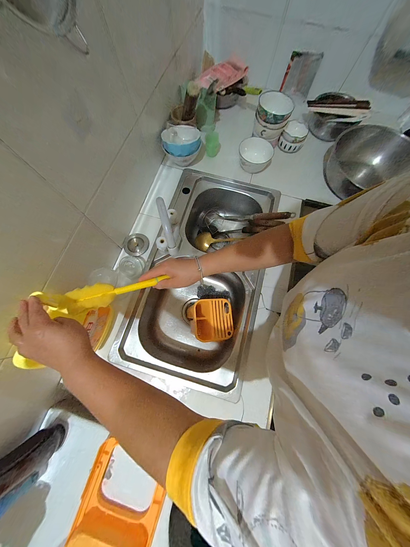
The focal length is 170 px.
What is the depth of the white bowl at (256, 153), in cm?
68.1
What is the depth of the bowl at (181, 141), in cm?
64.7
